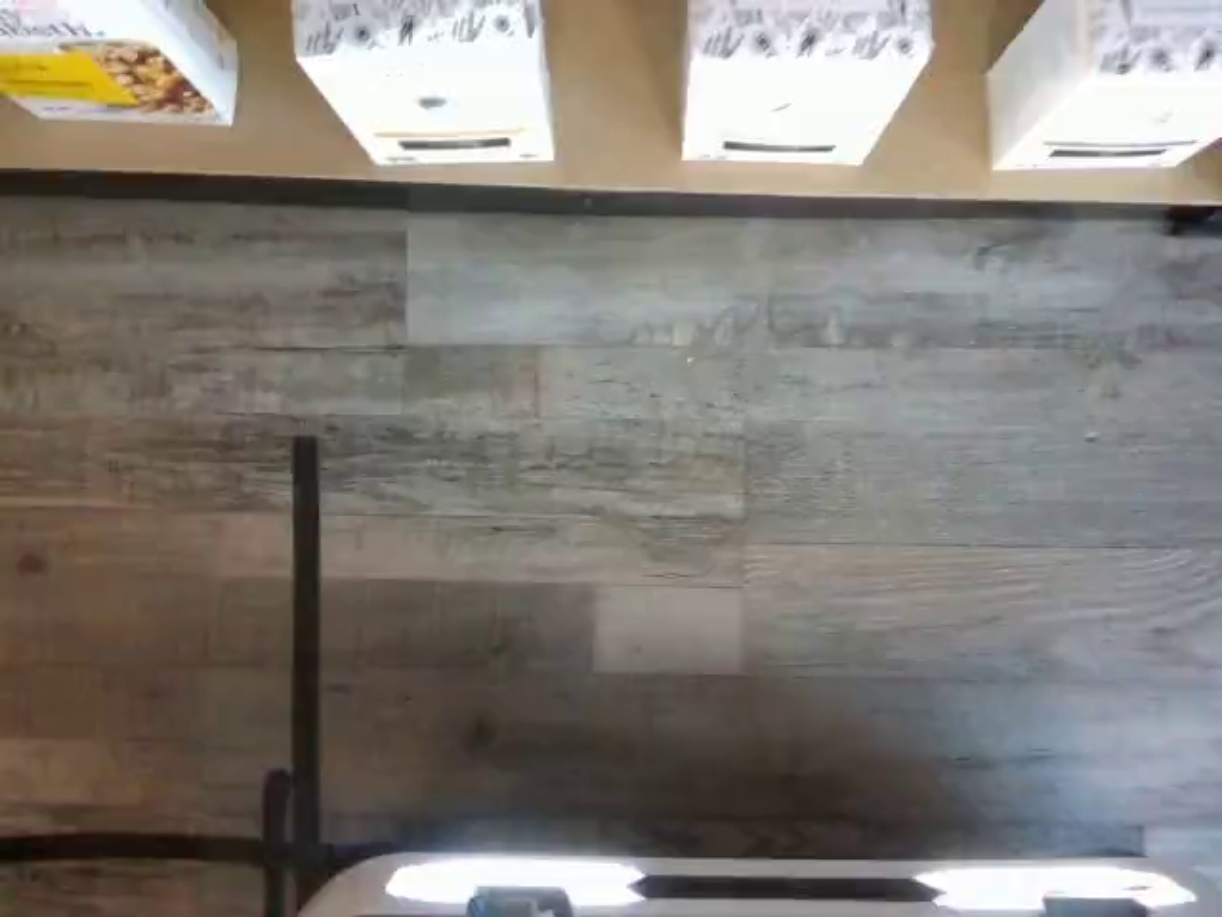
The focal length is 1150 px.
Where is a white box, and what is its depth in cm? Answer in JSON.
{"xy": [434, 81], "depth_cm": 62.7}
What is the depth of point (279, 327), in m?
0.84
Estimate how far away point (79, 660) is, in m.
0.84
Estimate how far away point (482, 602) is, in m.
0.83
